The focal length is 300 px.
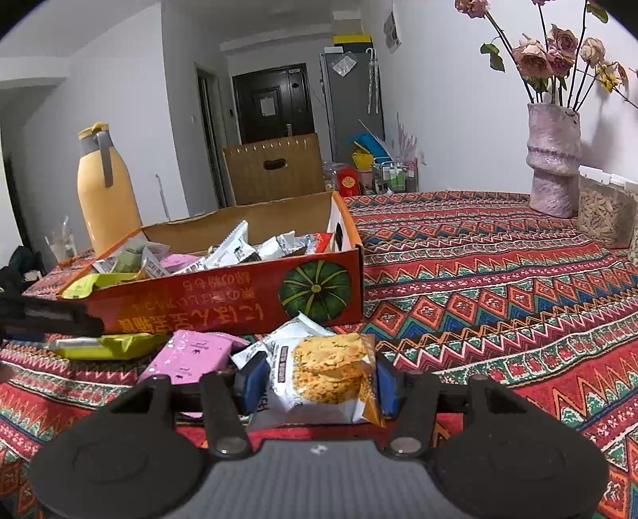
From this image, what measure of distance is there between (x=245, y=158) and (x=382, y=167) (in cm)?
108.3

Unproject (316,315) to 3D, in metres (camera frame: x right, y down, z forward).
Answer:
(-0.003, 0.023, 0.247)

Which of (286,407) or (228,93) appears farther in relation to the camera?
(228,93)

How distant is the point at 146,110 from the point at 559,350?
3.178 metres

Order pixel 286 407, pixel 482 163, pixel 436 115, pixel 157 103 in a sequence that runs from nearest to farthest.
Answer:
pixel 286 407, pixel 482 163, pixel 436 115, pixel 157 103

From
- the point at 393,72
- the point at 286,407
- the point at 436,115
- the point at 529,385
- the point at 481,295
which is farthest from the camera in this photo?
the point at 393,72

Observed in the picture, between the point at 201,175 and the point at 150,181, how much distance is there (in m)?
0.668

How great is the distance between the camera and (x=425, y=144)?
5.265ft

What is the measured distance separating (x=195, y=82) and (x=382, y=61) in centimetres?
211.1

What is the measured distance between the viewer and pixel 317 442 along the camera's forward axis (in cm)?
5.8

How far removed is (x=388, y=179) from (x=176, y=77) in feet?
7.804

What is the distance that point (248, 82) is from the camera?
379.0 centimetres

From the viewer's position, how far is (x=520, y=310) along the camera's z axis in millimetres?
235

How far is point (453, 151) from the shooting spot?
4.036 feet

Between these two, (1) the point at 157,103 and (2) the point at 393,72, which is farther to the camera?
(1) the point at 157,103

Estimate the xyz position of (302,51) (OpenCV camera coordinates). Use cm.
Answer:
(-27.7, -366.0, 351.4)

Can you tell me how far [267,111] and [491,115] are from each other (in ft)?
13.641

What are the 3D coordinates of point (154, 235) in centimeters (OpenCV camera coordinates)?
(-27.3, -8.7, 43.0)

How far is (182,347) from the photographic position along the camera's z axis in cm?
21.8

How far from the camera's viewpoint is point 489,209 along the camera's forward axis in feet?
1.692

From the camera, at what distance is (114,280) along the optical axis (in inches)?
9.87

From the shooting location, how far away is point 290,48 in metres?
3.470

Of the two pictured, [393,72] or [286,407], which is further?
[393,72]
